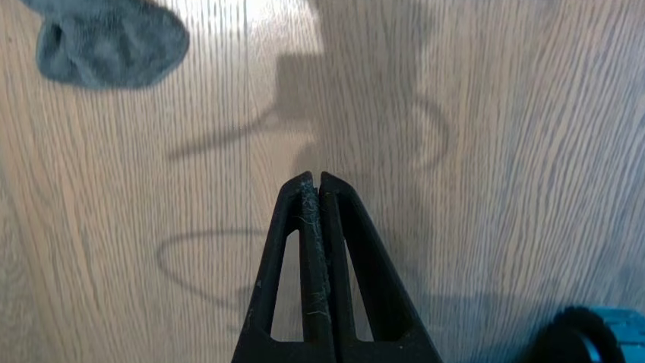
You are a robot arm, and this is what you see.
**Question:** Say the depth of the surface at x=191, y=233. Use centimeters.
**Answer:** Roughly 51.2 centimeters from the viewpoint.

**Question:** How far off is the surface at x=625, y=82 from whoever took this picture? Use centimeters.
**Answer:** Looks like 48.5 centimeters.

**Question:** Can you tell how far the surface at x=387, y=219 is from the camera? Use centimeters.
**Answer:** The camera is 51.9 centimeters from the surface at x=387, y=219.

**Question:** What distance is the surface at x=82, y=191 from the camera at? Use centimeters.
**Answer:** 48.7 centimeters or so.

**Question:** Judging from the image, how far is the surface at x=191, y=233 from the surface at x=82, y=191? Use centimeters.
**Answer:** The distance is about 11.8 centimeters.

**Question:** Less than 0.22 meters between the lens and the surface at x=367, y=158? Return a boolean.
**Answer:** False

